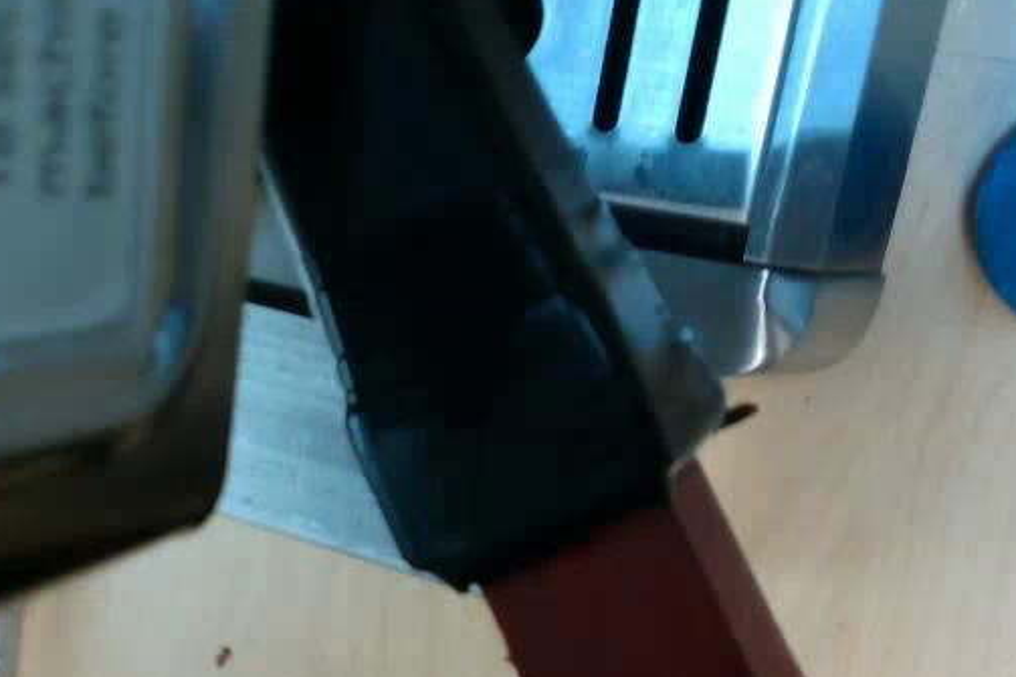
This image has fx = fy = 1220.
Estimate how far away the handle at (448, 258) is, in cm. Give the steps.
True size ≈ 2.3 cm
Opposite edges: (319, 318), (593, 192)
Size in pixels = sqrt((593 - 319)^2 + (318 - 192)^2) = 302 px
Distance = focal length * true size / size in pixels = 1220 * 2.3 / 302 = 9.3 cm
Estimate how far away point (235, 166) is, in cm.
7.1
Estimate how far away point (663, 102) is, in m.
0.213
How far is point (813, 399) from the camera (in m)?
0.269
